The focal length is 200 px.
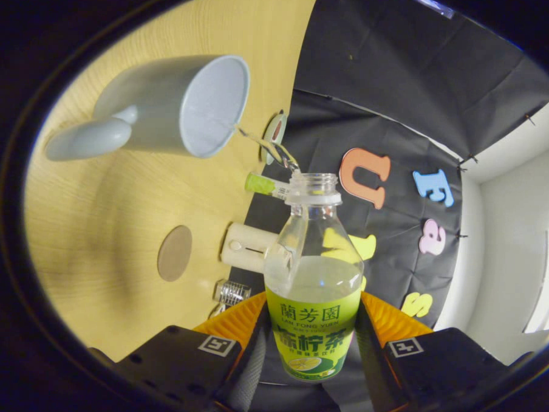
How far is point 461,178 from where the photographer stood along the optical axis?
962 millimetres

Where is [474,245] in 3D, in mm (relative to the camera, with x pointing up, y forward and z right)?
(-365, 917, 1599)

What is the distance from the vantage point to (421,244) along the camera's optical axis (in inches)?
33.71

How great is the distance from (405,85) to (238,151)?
3.039 ft

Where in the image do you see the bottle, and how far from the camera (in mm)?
(313, 283), 93 mm

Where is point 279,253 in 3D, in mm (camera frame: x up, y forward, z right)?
(-31, 109, 2)

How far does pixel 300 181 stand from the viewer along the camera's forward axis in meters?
0.110

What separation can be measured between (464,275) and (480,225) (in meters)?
0.595

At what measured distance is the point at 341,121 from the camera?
2.923 ft

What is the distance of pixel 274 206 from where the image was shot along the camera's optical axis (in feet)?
2.730

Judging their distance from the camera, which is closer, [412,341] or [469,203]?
[412,341]

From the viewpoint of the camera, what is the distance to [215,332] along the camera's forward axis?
8.2 cm

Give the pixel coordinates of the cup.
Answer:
[177,107]

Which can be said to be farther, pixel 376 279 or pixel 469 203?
pixel 469 203

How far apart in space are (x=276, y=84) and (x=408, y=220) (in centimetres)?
98.3

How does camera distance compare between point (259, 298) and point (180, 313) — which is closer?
point (259, 298)

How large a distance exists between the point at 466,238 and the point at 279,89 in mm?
1641

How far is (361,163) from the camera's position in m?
0.899

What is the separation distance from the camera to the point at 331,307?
8.8cm
